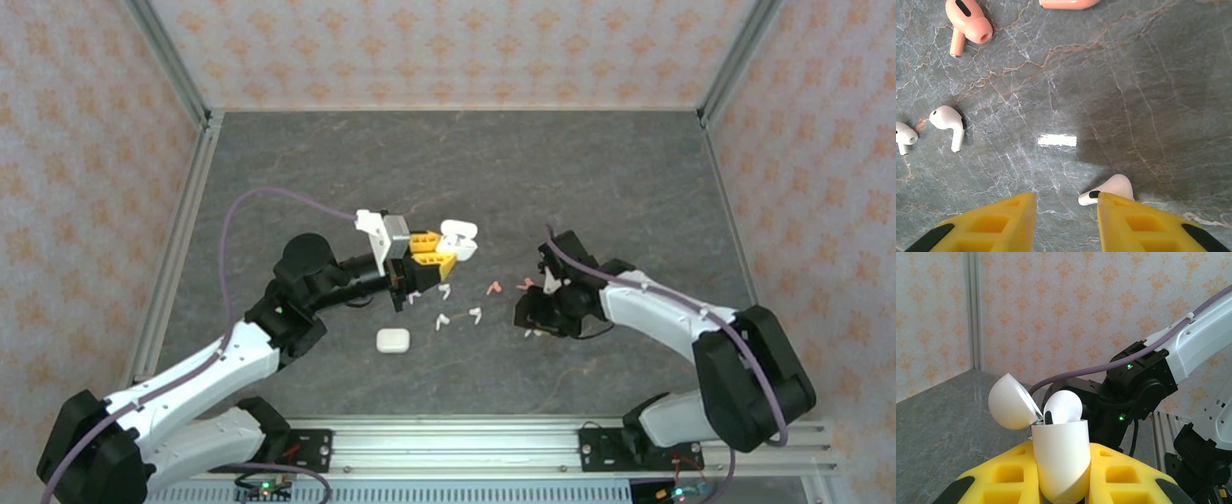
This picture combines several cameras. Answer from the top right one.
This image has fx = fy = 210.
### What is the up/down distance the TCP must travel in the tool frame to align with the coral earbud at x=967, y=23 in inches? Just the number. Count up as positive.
+3

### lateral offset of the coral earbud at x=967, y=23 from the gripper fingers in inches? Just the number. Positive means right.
-2

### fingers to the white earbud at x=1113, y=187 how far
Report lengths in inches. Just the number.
1

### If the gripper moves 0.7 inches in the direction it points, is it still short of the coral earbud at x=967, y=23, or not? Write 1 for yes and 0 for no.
1

